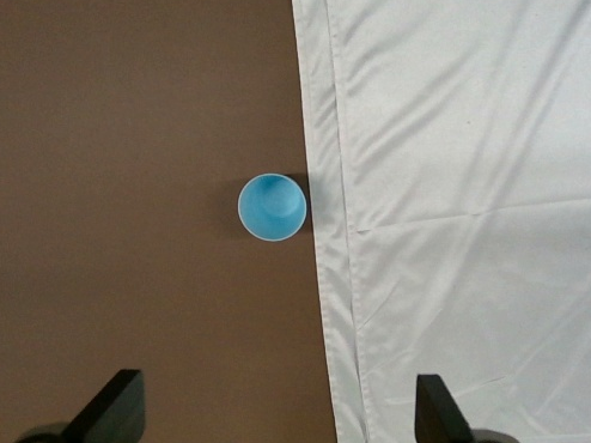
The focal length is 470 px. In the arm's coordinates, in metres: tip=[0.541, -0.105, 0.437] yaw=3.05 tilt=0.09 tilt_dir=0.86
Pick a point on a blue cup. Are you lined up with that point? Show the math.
Blue cup: pixel (273, 202)
Going straight down, the gripper lands at: (319, 213)
Gap right in the picture ≈ -0.060 m
Gap up in the picture ≈ 0.015 m
Picture right, in the arm's axes = (cos(yaw), sin(yaw)) = (cos(3.05), sin(3.05)) = (-0.996, 0.091)
Picture up, in the arm's axes = (-sin(yaw), cos(yaw)) = (-0.091, -0.996)
Move = gap right × picture right + gap up × picture up = -0.060 × (-0.996, 0.091) + 0.015 × (-0.091, -0.996) = (0.058, -0.020) m
New position = tip + move = (0.541, -0.105) + (0.058, -0.020) = (0.599, -0.125) m
Length of the move = √(0.058² + (-0.020)²) = 0.061 m
Lined up (within 0.02 m)? 0.061 ≥ 0.02, so no
